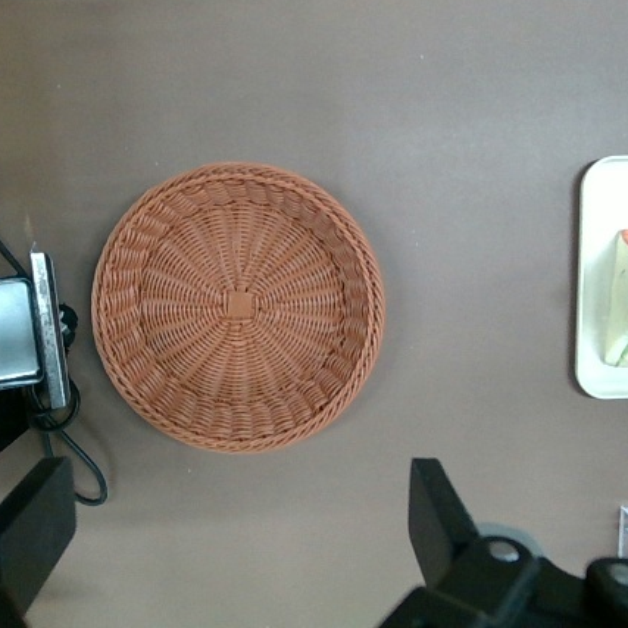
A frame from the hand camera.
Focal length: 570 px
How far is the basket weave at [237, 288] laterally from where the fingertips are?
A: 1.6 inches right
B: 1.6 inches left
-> B
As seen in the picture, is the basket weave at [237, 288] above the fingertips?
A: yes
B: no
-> A
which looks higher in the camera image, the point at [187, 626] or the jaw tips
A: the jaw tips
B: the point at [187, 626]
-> A
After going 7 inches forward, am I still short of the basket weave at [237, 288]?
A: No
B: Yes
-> B
